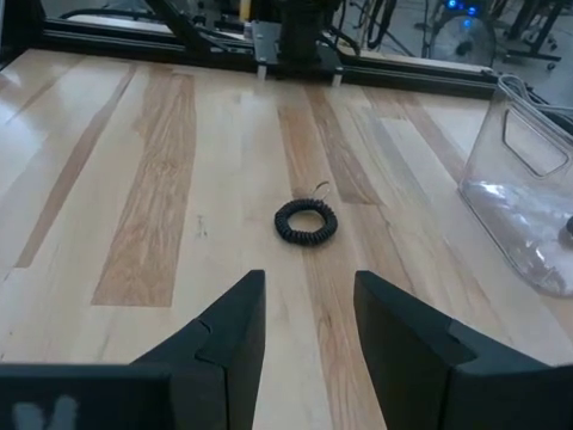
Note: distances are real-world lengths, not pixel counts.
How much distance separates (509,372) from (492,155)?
1.063 feet

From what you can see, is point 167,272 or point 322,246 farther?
point 322,246

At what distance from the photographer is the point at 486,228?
0.343m

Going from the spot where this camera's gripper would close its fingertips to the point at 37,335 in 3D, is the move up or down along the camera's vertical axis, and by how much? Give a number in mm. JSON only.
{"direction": "down", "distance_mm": 44}

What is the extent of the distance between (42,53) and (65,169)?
0.903 feet

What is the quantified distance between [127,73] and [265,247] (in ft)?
1.105

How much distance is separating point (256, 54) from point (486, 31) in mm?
3521

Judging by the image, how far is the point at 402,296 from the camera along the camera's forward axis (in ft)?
0.286

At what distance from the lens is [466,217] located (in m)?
0.351

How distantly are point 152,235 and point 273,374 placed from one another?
129 mm

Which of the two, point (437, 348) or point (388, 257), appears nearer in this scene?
point (437, 348)

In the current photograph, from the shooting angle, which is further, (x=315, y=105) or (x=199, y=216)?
(x=315, y=105)

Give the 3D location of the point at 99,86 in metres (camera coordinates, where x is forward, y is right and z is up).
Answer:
(0.441, -0.215, 0.147)

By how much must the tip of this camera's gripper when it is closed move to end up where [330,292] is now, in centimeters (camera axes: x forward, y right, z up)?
(14.9, 2.1, -3.1)

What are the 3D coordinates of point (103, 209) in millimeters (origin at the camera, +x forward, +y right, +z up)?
(283, -135, 4)

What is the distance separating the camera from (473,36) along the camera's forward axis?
3.228 meters

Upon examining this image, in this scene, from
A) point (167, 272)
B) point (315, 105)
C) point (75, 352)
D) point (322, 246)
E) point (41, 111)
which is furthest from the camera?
point (315, 105)

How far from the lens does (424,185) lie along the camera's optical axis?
15.12 inches

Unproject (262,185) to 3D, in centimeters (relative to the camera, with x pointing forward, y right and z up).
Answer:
(33.9, -2.1, 2.5)

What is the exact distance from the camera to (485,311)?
0.268 m

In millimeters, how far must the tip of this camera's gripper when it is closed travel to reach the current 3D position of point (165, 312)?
145

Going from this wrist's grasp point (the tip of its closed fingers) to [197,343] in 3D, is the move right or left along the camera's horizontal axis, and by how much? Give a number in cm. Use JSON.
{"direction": "left", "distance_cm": 2.2}

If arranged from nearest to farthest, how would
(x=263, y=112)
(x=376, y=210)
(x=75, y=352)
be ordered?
1. (x=75, y=352)
2. (x=376, y=210)
3. (x=263, y=112)

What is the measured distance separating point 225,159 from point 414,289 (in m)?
0.200

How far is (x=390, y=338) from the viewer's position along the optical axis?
8.0cm

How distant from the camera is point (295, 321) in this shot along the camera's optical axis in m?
0.235

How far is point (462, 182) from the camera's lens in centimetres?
38.1
